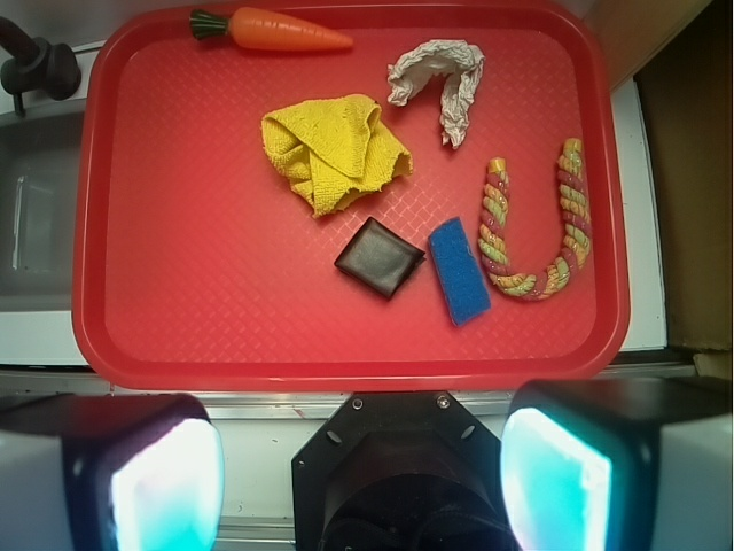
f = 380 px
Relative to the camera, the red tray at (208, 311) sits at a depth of 29 centimetres.
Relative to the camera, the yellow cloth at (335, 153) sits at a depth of 26 centimetres.
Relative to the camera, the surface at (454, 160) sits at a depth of 29 centimetres.
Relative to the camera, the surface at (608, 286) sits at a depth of 27 centimetres.
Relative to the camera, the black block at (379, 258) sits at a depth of 27 centimetres.
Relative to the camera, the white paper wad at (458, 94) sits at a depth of 27 centimetres.
